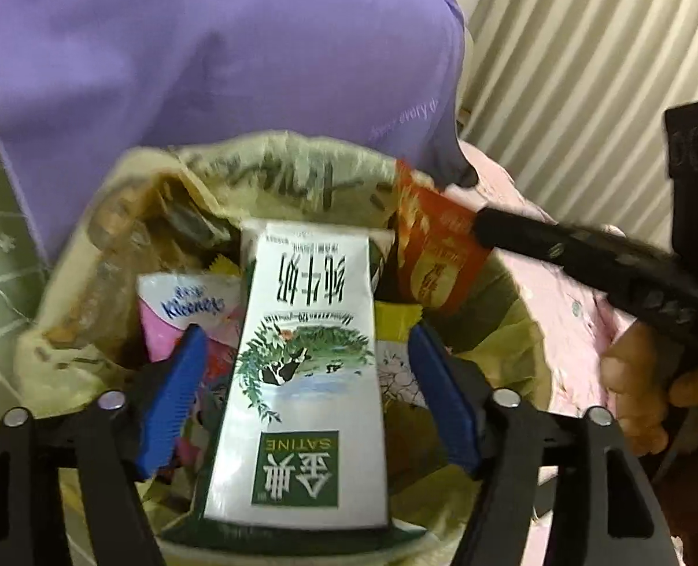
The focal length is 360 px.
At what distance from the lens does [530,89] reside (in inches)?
55.70

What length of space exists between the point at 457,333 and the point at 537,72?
5.853 feet

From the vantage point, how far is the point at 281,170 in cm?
18.1

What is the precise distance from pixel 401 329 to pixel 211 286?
3.77 inches

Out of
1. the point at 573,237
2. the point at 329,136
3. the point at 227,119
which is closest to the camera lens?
the point at 573,237

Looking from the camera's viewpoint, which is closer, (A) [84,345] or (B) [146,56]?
(A) [84,345]

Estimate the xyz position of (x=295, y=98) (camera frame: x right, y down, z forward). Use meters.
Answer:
(-0.041, -0.151, 0.261)

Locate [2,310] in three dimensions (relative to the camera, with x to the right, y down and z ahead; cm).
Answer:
(-22.0, 2.7, 14.7)

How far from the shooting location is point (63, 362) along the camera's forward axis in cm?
8.9

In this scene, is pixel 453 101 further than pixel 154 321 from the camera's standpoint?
Yes

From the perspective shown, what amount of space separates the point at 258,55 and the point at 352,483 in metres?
0.25

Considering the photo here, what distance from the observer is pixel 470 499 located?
13.0 centimetres

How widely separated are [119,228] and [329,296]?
0.09 meters

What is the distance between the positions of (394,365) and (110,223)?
0.14m

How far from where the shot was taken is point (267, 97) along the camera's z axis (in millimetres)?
232

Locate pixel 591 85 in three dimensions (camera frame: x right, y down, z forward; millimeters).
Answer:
(1236, -900, 1241)

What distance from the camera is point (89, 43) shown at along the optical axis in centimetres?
12.1

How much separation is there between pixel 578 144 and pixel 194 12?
1909mm

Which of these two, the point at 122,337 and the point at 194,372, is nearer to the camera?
the point at 194,372

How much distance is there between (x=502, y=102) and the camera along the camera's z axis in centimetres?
152.5

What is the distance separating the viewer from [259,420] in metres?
0.11

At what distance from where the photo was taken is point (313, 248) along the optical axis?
0.16 meters

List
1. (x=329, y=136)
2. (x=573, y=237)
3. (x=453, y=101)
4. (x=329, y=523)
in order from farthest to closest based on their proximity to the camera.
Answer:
(x=453, y=101), (x=329, y=136), (x=573, y=237), (x=329, y=523)
